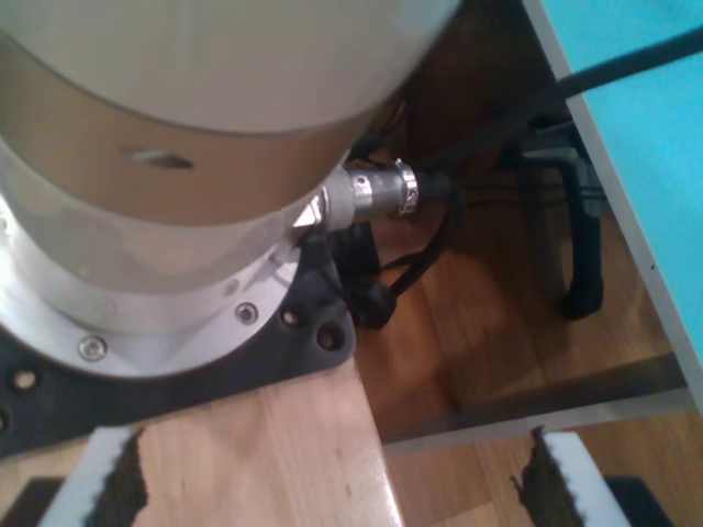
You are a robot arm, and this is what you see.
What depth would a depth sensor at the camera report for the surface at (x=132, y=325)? The camera is 9 inches from the surface at (x=132, y=325).
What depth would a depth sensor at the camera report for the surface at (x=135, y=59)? The camera is 4 inches from the surface at (x=135, y=59).
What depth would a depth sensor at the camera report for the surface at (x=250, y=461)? The camera is 10 inches from the surface at (x=250, y=461).
